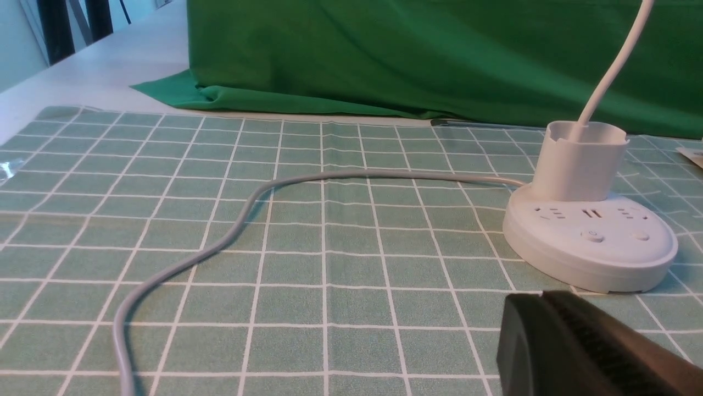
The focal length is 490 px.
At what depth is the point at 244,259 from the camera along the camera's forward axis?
0.383 metres

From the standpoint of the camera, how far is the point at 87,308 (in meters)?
0.329

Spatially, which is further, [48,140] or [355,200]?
[48,140]

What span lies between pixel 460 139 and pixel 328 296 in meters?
0.332

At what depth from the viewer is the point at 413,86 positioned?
0.654m

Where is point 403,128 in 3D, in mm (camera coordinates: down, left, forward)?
(-96, -63, 632)

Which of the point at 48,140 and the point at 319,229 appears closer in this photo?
the point at 319,229

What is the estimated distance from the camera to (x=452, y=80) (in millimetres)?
639

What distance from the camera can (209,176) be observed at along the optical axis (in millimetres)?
495

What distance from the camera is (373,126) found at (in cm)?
63.3

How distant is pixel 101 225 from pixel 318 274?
0.617 ft

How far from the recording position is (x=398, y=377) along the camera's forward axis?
0.296m

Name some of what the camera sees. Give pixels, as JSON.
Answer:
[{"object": "grey cord", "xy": [220, 242]}]

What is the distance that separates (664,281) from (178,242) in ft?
1.274

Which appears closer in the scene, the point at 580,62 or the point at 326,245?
the point at 326,245

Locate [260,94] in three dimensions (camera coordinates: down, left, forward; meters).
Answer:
(-0.143, 0.122, 0.648)

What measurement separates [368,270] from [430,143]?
0.853 ft

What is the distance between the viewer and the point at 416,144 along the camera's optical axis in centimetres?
59.4
